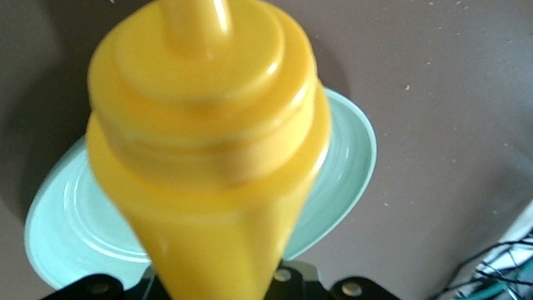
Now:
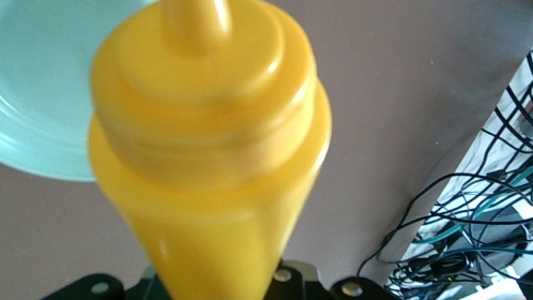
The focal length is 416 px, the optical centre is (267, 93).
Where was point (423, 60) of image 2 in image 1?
[495, 141]
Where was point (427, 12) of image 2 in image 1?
[507, 98]
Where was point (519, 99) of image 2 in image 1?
out of view
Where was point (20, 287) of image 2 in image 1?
out of view
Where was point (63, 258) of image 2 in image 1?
out of view
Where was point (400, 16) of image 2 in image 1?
[482, 105]
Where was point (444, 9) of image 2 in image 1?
[523, 94]
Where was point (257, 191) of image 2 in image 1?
moved
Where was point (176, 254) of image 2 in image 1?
on the gripper
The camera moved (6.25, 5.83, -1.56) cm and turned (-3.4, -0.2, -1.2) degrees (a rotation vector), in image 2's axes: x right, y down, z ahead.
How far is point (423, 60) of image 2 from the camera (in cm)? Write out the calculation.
Same point in image 1: (495, 141)
Lens distortion: small
Corrected for the turn = (495, 141) rotated by (3.4, 0.2, 1.2) degrees = (495, 121)
Disparity in x = 495 − 423 = 72 px
Pixels from centre = 495 − 267 = 228 px
Depth = (focal length × move right − pixels from centre × move ahead) / disparity = (416 × 6.25 − 228 × (-1.56)) / 72 = (2600 − (-355.68)) / 72 = 2955.68 / 72 = 41.1 cm
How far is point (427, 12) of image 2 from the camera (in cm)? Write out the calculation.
Same point in image 1: (507, 98)
Lens distortion: small
Corrected for the turn = (507, 98) rotated by (3.4, 0.2, 1.2) degrees = (509, 78)
Disparity in x = 509 − 427 = 82 px
Pixels from centre = 509 − 267 = 242 px
Depth = (focal length × move right − pixels from centre × move ahead) / disparity = (416 × 6.25 − 242 × (-1.56)) / 82 = (2600 − (-377.52)) / 82 = 2977.52 / 82 = 36.3 cm
